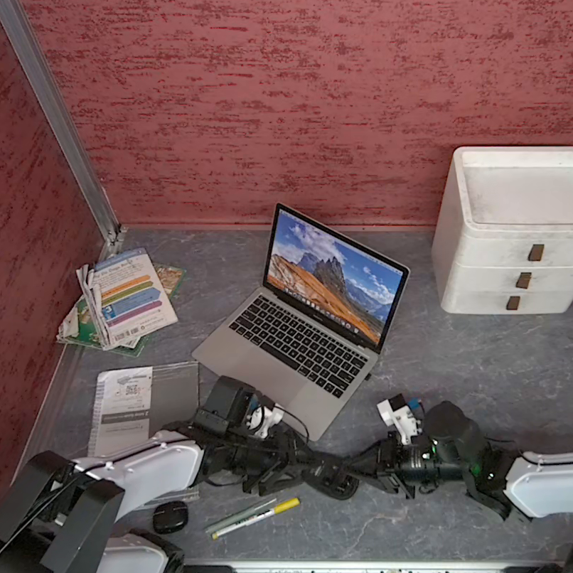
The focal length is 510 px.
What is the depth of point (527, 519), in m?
0.64
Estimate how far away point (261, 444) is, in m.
0.78
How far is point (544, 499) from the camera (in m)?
0.59
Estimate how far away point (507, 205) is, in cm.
94.2
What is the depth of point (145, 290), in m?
1.09
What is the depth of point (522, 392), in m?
0.97
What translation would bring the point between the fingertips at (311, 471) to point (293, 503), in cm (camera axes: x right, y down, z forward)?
-2.8, 4.7, -1.1
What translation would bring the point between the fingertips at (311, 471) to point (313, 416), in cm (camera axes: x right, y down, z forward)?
0.1, -6.7, 8.5
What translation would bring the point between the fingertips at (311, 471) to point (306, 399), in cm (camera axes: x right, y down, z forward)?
-1.3, -9.1, 11.0
